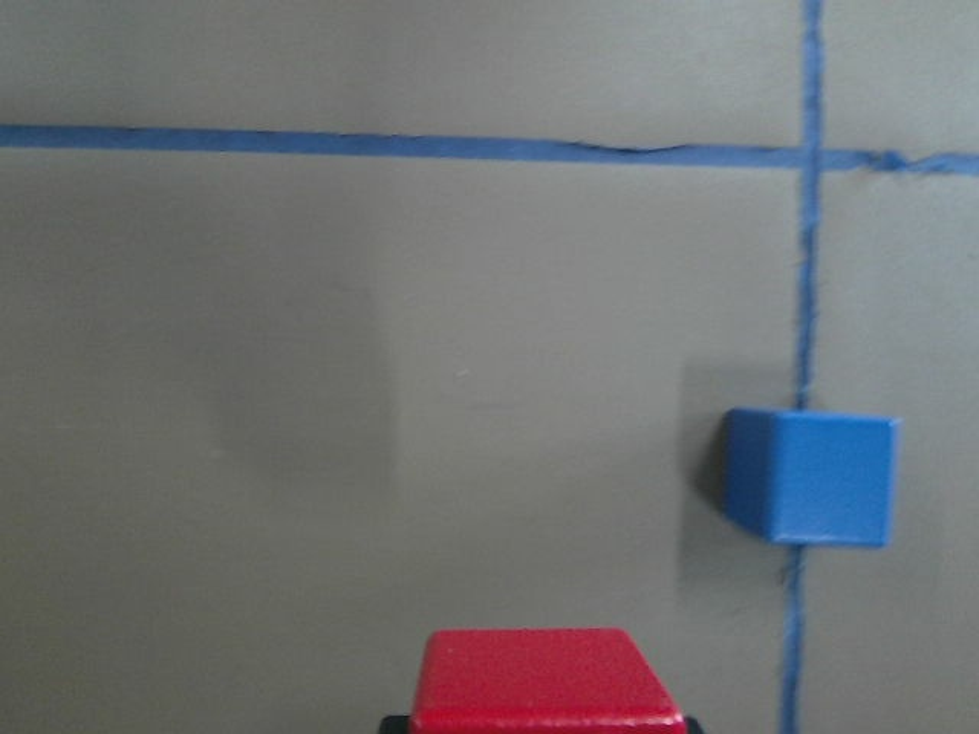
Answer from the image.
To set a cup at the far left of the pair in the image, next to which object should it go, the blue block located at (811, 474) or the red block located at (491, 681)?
The red block
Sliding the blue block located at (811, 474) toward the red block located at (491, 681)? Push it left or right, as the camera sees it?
Left
